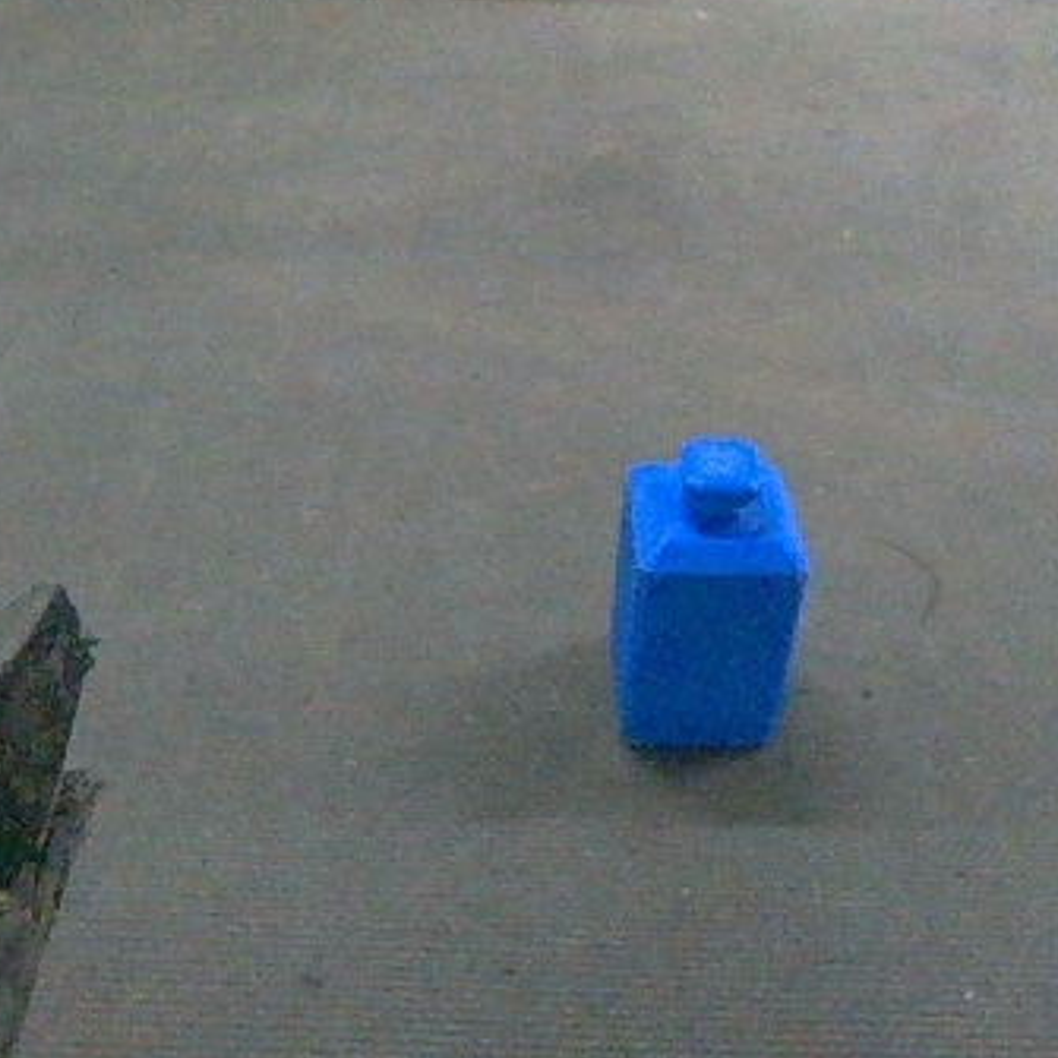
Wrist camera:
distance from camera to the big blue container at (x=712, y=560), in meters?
Roughly 0.333 m.

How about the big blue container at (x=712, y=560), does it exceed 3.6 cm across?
Yes.

